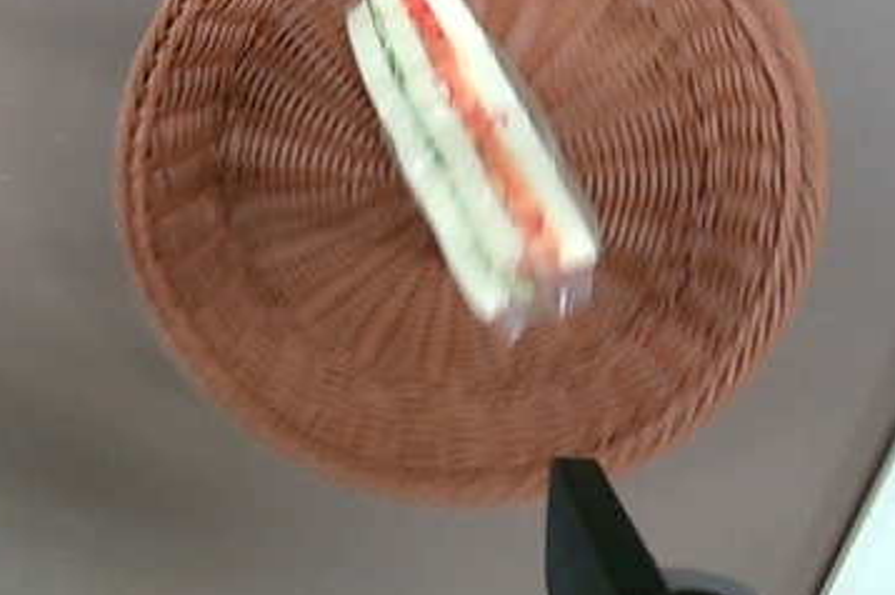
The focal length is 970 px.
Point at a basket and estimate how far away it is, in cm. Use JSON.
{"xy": [298, 291], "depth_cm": 46.8}
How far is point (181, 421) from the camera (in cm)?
51.0
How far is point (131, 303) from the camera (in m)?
0.495
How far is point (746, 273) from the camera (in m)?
0.411
